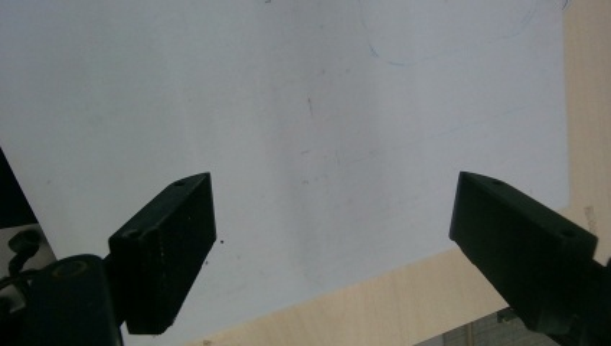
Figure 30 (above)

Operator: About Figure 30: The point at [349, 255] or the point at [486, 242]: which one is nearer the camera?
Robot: the point at [486, 242]
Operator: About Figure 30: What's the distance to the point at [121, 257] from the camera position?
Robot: 6.5 cm
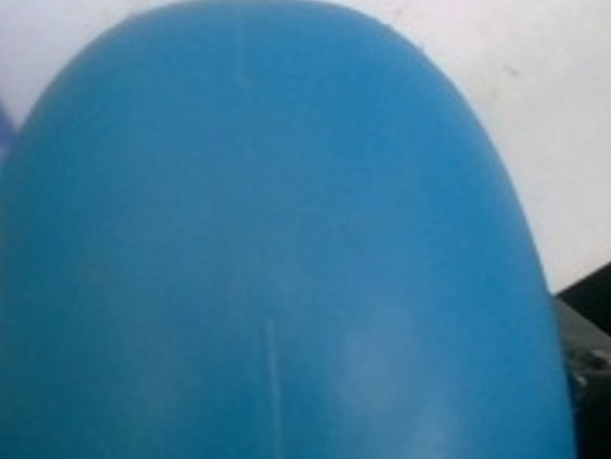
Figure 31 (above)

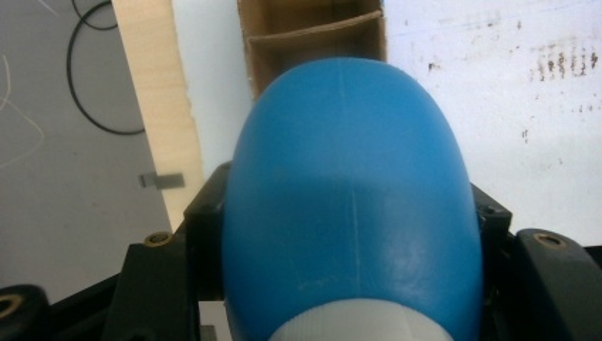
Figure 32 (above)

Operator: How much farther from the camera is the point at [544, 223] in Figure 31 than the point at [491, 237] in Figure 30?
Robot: 36.1 cm
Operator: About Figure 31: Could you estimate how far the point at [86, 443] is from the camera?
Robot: 6.1 cm
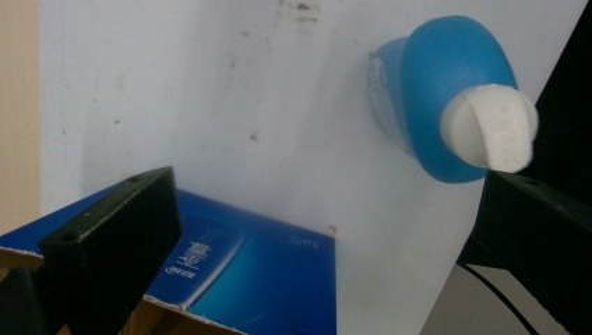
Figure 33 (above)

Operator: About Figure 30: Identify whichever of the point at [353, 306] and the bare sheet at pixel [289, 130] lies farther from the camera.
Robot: the point at [353, 306]
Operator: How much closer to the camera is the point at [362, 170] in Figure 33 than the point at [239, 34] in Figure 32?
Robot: 5.9 cm
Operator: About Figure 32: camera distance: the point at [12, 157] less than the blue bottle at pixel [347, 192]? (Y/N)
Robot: N
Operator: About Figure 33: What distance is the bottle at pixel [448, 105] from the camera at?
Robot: 12.8 cm
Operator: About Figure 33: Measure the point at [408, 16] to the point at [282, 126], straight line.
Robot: 15.7 cm
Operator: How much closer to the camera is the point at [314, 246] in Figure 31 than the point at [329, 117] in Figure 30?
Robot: 20.9 cm
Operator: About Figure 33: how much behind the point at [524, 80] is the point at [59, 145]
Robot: 7.2 cm
